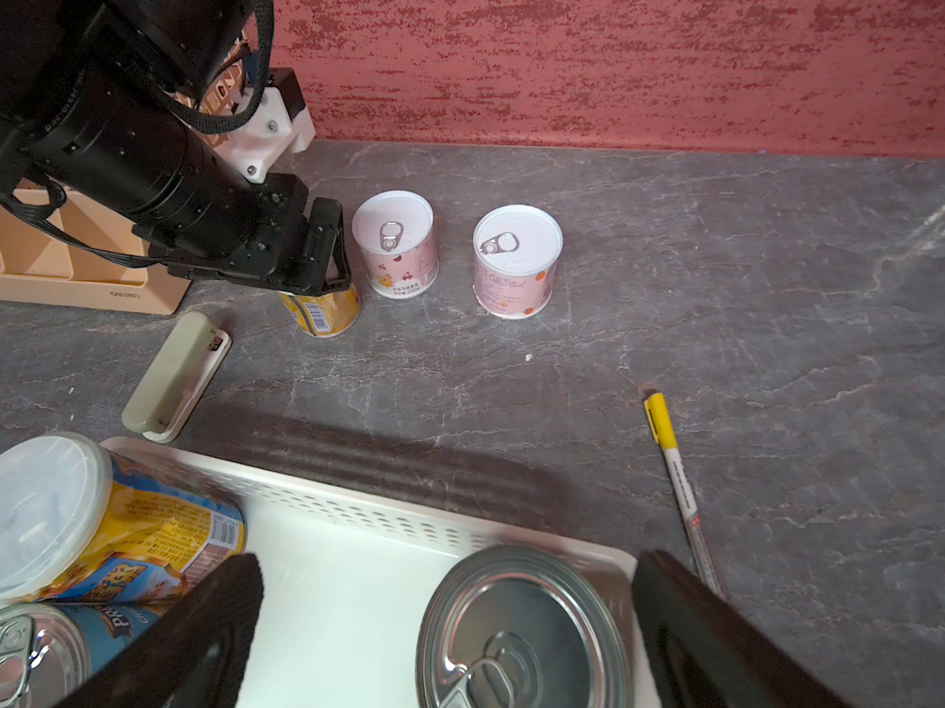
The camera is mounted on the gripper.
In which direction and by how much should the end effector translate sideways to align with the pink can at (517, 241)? right 6.3 cm
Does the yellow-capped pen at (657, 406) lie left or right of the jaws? right
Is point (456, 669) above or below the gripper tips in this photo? below
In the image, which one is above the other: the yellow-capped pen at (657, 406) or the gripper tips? the yellow-capped pen at (657, 406)
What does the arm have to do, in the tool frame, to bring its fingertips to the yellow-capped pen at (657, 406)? right 16.8 cm, down 9.1 cm, forward 20.3 cm
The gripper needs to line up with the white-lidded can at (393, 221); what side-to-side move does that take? left 4.6 cm
